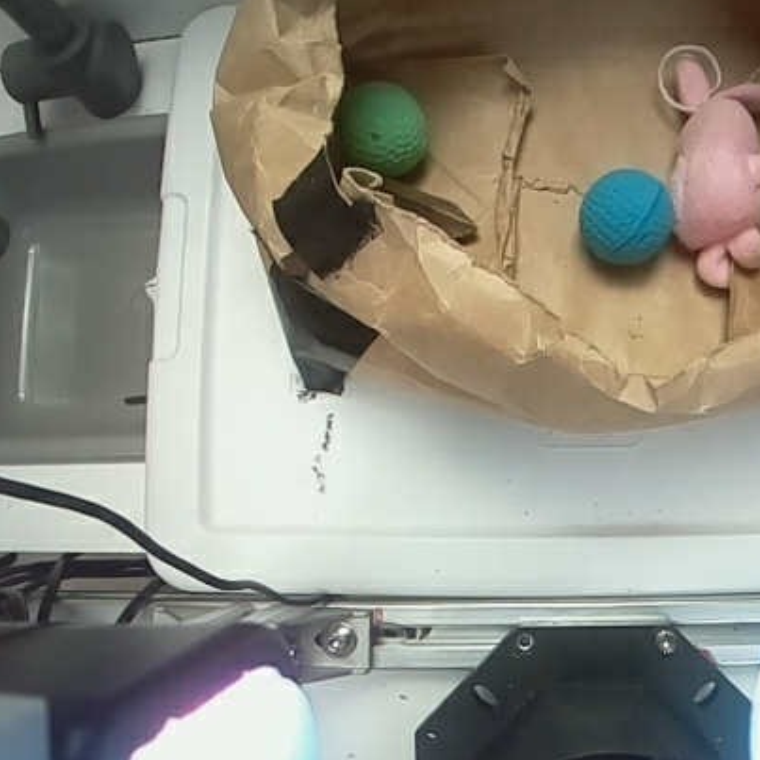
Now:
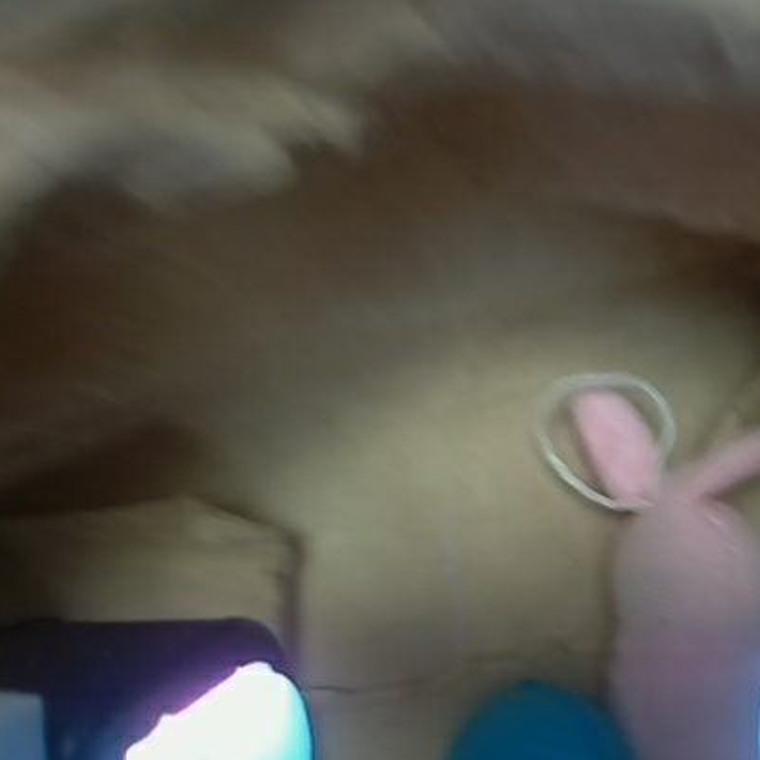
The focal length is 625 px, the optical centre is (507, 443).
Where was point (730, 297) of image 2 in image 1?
out of view
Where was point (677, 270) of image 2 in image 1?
[738, 29]
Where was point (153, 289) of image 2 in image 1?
out of view
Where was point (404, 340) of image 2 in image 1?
[603, 31]
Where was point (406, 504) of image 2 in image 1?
[585, 105]
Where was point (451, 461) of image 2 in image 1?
[611, 91]
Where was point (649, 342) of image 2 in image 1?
[718, 59]
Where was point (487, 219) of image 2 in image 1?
out of view
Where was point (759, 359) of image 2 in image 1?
out of view
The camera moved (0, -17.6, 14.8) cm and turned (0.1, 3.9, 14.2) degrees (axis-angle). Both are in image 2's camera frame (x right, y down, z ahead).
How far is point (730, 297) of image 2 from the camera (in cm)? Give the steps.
In image 1: out of view, so can't triangulate
Depth ~ 14.3 cm
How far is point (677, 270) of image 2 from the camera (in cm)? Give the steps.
In image 1: (738, 29)
Lens distortion: too large to triangulate
Depth ~ 14.2 cm
